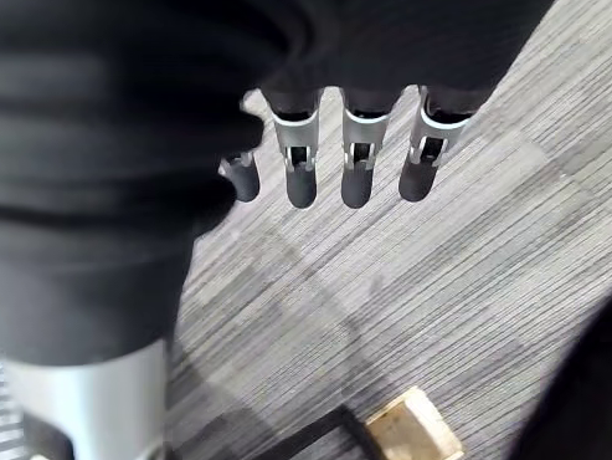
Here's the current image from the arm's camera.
> Which is at less depth: the spot at pixel (450,55) or the spot at pixel (67,359)?
1. the spot at pixel (450,55)
2. the spot at pixel (67,359)
2.
> Which is at less depth: the spot at pixel (30,389) or the spot at pixel (369,423)?
1. the spot at pixel (30,389)
2. the spot at pixel (369,423)
1.
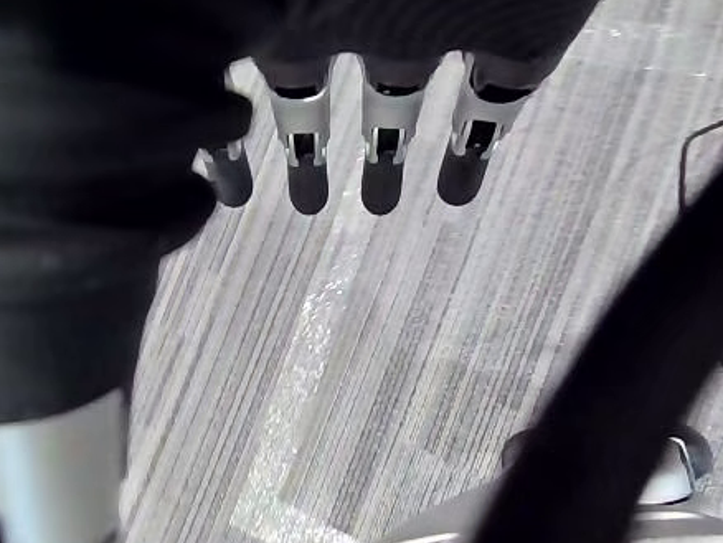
> Which is at less depth: the spot at pixel (680,360) or the spot at pixel (284,347)?
1. the spot at pixel (284,347)
2. the spot at pixel (680,360)
2.
> Which is at less depth: the spot at pixel (273,294) or the spot at pixel (718,317)?
1. the spot at pixel (718,317)
2. the spot at pixel (273,294)
1.
